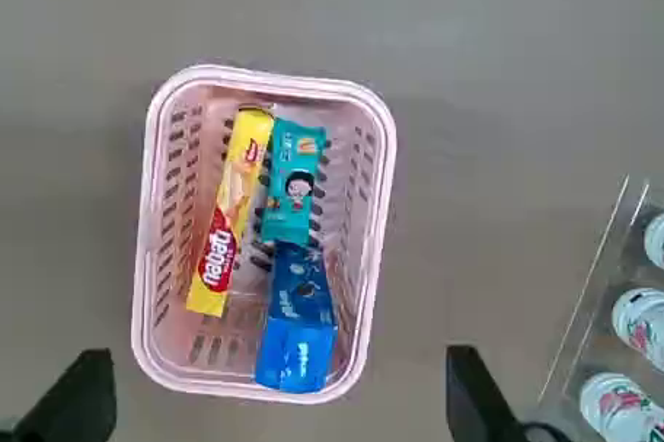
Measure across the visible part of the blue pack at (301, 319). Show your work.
Actual size ≈ 5.4 cm
Edges: (269, 314), (335, 325)
Size in the image = √((335 - 269)² + (325 - 314)²) = 67 px
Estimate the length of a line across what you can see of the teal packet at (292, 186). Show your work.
Actual size ≈ 12.2 cm
Edges: (286, 240), (300, 125)
Size in the image = √((300 - 286)² + (240 - 125)²) = 116 px
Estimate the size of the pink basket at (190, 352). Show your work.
Actual size ≈ 27.5 cm
Edges: (239, 396), (278, 74)
Size in the image = √((278 - 239)² + (396 - 74)²) = 324 px
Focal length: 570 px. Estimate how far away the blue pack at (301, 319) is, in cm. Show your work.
Depth = focal length · actual size / size in the image = 570 · 5.4 / 67 = 45.9 cm
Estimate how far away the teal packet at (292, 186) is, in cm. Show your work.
Depth = focal length · actual size / size in the image = 570 · 12.2 / 116 = 59.9 cm
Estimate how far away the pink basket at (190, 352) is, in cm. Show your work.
Depth = focal length · actual size / size in the image = 570 · 27.5 / 324 = 48.4 cm
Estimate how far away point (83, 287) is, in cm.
62.0
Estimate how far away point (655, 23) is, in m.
0.593
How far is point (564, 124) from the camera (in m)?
0.607
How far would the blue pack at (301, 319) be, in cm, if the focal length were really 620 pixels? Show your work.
Depth = focal length · actual size / size in the image = 620 · 5.4 / 67 = 50.0 cm
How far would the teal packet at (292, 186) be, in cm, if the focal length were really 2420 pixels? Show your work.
Depth = focal length · actual size / size in the image = 2420 · 12.2 / 116 = 254.5 cm
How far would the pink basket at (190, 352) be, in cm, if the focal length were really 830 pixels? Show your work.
Depth = focal length · actual size / size in the image = 830 · 27.5 / 324 = 70.4 cm
